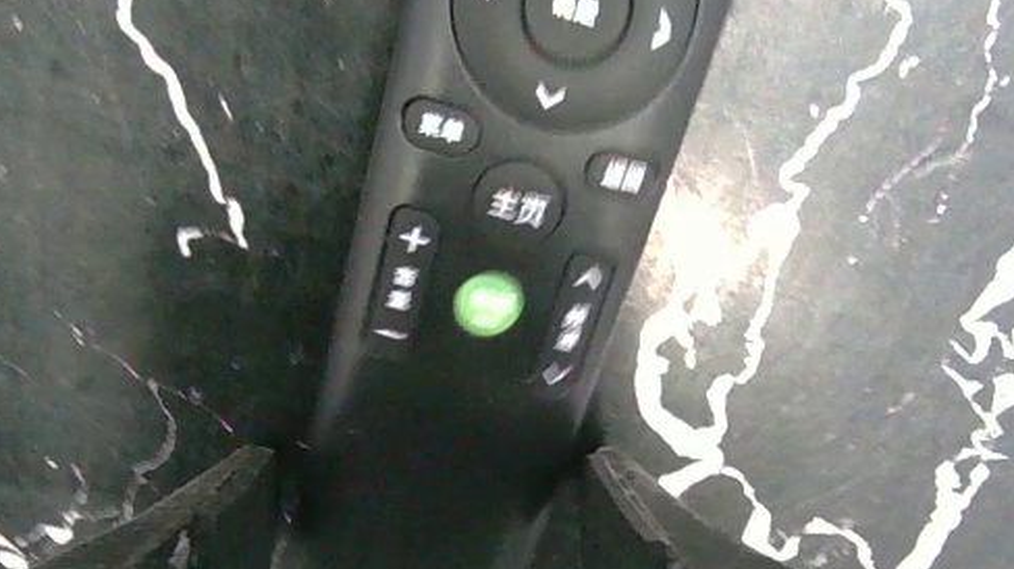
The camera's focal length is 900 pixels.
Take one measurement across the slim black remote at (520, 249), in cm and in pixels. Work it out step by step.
True size ≈ 3.7 cm
Opposite edges: (360, 214), (632, 275)
Apparent size = √((632 - 360)² + (275 - 214)²) = 279 px
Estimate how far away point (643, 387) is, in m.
0.148
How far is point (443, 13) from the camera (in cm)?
10.8
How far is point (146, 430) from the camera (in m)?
0.149
